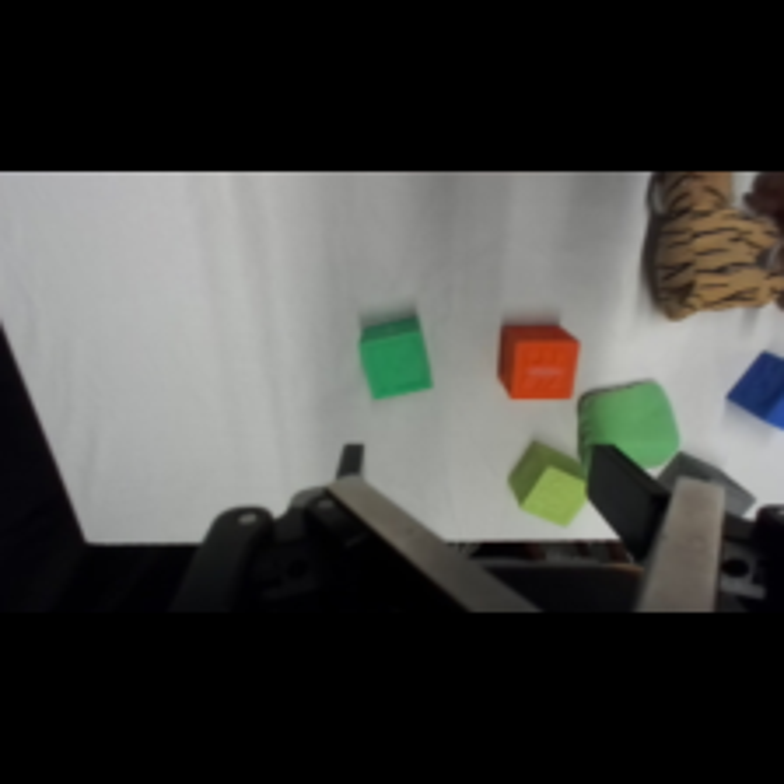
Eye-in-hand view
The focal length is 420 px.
1. How wide is the green block at (397, 362) from the gripper's point of view? Answer in centimetres. Just the number.
5.2
2. Depth to the red block at (537, 362), please. Answer in centimetres. Just the number.
36.2
3. What's the range from the camera to the striped toy tiger at (712, 253)? Answer in centimetres. Just the number.
32.1
